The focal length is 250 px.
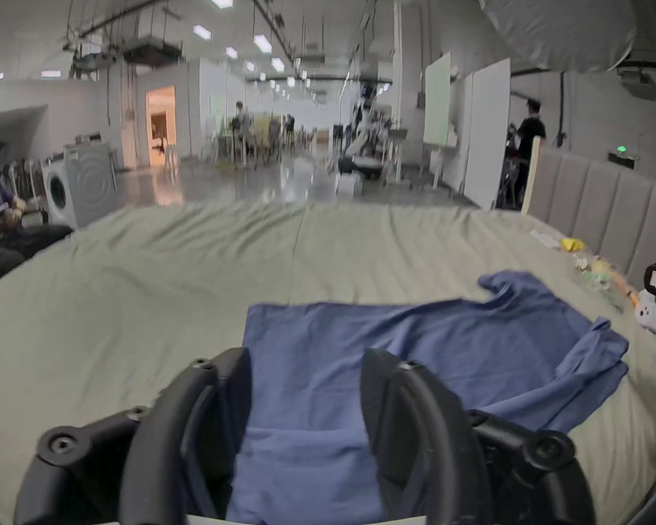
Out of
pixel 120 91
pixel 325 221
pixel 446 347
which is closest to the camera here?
pixel 446 347

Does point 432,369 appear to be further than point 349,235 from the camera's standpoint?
No

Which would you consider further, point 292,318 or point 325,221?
point 325,221

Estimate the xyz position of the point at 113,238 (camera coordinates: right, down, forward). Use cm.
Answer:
(-66.8, -6.2, 60.9)

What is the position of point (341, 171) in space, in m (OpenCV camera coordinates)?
(0.224, -1.442, 3.870)

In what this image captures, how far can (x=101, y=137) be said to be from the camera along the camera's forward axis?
14.416 ft

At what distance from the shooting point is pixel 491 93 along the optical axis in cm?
213.4

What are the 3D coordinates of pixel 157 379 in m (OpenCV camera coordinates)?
(-0.213, 0.157, 0.258)

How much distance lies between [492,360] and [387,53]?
7644 mm

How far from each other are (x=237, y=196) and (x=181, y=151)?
4.364 metres

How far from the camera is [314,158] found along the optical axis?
5.873m

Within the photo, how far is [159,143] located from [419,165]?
22.339 ft

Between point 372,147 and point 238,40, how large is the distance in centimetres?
533.6

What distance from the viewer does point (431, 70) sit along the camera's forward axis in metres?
3.306

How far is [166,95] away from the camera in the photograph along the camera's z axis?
16.332 feet

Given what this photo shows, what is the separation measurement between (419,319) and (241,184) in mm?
3890

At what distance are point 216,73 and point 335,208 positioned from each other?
24.185 feet

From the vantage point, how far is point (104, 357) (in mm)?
260

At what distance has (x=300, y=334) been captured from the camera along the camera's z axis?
359 millimetres

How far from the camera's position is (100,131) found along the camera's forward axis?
14.126 ft

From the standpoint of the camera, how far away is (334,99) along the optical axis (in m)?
6.211

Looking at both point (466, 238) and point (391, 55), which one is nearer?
point (466, 238)

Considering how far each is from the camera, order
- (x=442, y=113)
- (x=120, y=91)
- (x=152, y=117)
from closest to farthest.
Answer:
(x=442, y=113) → (x=120, y=91) → (x=152, y=117)
